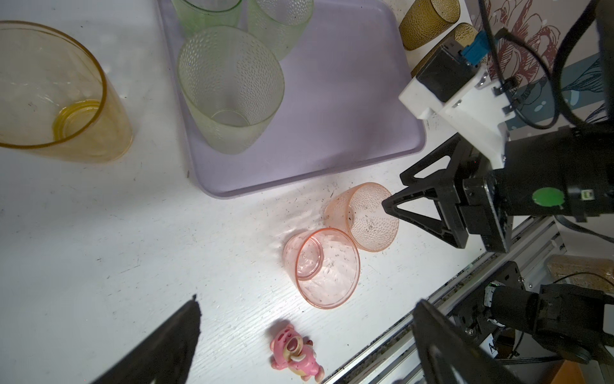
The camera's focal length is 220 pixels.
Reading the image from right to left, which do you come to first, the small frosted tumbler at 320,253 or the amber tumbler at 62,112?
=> the small frosted tumbler
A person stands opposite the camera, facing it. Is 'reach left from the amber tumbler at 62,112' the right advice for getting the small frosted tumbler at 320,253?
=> yes
